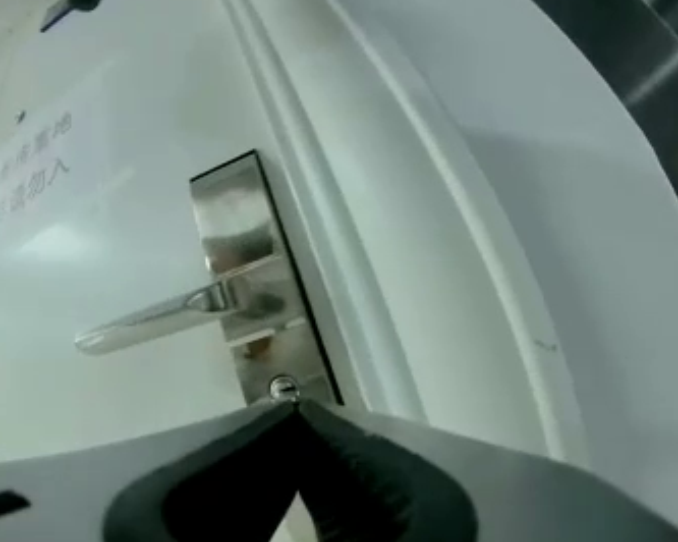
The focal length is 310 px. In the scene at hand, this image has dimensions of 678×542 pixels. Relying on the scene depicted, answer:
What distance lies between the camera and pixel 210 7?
1.005ft

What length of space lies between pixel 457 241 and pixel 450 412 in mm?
97

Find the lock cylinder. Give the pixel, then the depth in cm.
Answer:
(281, 390), 20.5 cm

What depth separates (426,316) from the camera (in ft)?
0.57

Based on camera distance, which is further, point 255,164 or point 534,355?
point 255,164

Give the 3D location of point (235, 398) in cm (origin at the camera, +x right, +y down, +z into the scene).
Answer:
(-7.7, 9.8, 21.6)

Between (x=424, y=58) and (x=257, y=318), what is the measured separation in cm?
24.4

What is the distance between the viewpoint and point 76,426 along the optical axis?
0.23m

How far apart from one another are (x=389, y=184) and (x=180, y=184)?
19.5 centimetres

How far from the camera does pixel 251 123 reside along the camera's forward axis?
25.9 cm

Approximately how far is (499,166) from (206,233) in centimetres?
23.0

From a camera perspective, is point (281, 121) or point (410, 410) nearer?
point (410, 410)

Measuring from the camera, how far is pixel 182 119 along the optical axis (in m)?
0.27

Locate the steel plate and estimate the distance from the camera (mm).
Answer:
[243, 239], 234 mm

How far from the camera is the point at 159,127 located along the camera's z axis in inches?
10.82

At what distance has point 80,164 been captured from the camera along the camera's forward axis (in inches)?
11.09

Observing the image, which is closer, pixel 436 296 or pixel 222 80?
pixel 436 296

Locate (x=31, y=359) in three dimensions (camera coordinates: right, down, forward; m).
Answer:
(-0.343, 0.106, 0.243)

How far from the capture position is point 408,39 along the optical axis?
0.723 feet

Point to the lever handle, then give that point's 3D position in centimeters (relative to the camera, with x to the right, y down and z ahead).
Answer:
(157, 320), at (-11.0, 3.2, 16.7)
